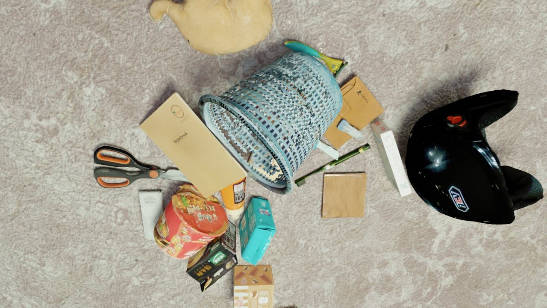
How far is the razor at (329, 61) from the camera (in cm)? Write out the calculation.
Edge pixels: (284, 43), (342, 68)
Real span across the line of sight: about 12.6 cm
Span in pixels = sqrt((342 - 284)^2 + (68 - 43)^2) = 63 px
Focal length: about 390 px
Distance = focal length * real span / span in pixels = 390 * 12.6 / 63 = 78.0 cm
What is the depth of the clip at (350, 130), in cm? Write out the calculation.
Edge pixels: (339, 122), (363, 137)
Real span across the line of sight: about 5.8 cm
Span in pixels = sqrt((363 - 339)^2 + (137 - 122)^2) = 28 px
Distance = focal length * real span / span in pixels = 390 * 5.8 / 28 = 80.8 cm
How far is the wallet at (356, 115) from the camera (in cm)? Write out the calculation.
Edge pixels: (323, 136), (373, 95)
Real span across the line of sight: about 13.3 cm
Span in pixels = sqrt((373 - 323)^2 + (136 - 95)^2) = 65 px
Distance = focal length * real span / span in pixels = 390 * 13.3 / 65 = 79.8 cm
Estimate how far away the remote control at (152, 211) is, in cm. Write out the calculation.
Edge pixels: (150, 190), (151, 239)
Real span across the line of sight: about 11.2 cm
Span in pixels = sqrt((151 - 150)^2 + (239 - 190)^2) = 49 px
Distance = focal length * real span / span in pixels = 390 * 11.2 / 49 = 89.1 cm
